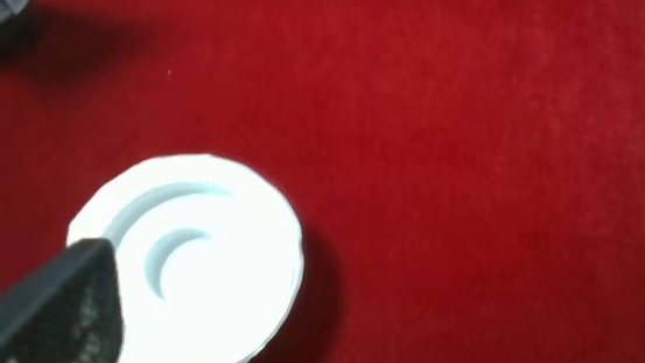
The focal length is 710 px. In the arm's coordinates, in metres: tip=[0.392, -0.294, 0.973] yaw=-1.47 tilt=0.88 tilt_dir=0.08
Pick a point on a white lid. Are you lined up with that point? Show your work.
White lid: pixel (203, 234)
Going straight down, the gripper lands: below the image
Error right in the image ~ -0.070 m
Error up in the image ~ 0.071 m
Image right, in the arm's axes = (cos(yaw), sin(yaw)) = (cos(-1.47), sin(-1.47)) = (0.101, -0.995)
Image up, in the arm's axes = (-sin(yaw), cos(yaw)) = (0.995, 0.101)
Move = error right * image right + error up * image up = -0.070 * (0.101, -0.995) + 0.071 * (0.995, 0.101) = (0.064, 0.077) m
New position = tip + move = (0.392, -0.294) + (0.064, 0.077) = (0.456, -0.217) m
Distance to move = sqrt(0.064**2 + 0.077**2) = 0.100 m
Lined up (within 0.02 m)? 0.100 >= 0.02, so no
